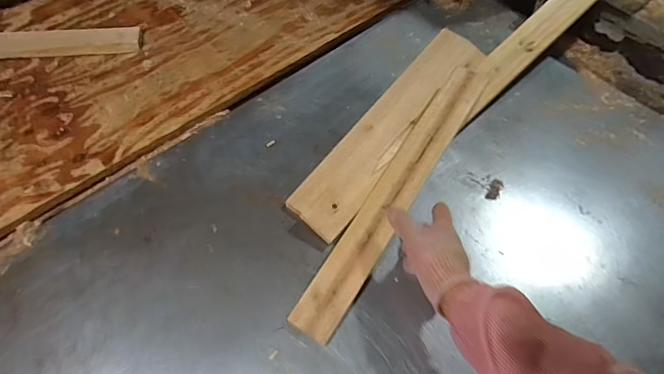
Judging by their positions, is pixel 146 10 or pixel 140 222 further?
pixel 146 10

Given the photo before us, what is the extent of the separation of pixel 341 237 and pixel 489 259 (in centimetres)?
22.0

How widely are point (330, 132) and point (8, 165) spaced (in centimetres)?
50.2

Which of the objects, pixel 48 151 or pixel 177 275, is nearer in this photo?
pixel 177 275

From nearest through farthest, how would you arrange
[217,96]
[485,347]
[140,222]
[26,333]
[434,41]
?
[485,347]
[26,333]
[140,222]
[217,96]
[434,41]

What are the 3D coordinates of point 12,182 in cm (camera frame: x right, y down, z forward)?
(-47.8, -0.6, 64.6)

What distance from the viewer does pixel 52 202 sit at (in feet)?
2.108

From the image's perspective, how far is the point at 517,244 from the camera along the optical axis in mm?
639

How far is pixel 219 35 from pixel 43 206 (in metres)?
0.429

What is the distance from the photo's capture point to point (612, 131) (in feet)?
2.470

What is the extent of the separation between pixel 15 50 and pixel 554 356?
95.0 centimetres

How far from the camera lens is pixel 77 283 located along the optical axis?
0.593 metres

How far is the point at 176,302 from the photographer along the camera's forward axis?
585 millimetres

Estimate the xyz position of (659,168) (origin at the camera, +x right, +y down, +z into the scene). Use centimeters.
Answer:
(53.9, -3.1, 71.0)

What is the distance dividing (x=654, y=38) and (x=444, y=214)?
21.24 inches

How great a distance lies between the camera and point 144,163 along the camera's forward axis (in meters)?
0.698

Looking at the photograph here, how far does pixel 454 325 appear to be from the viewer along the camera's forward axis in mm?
461

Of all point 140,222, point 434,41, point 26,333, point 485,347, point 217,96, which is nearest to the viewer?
point 485,347

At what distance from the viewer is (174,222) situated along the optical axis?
25.51 inches

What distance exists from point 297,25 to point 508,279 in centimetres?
59.8

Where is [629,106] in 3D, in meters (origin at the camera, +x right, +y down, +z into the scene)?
(0.538, -0.146, 0.780)

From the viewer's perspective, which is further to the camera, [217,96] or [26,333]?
[217,96]

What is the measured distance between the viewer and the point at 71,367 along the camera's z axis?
53.6cm
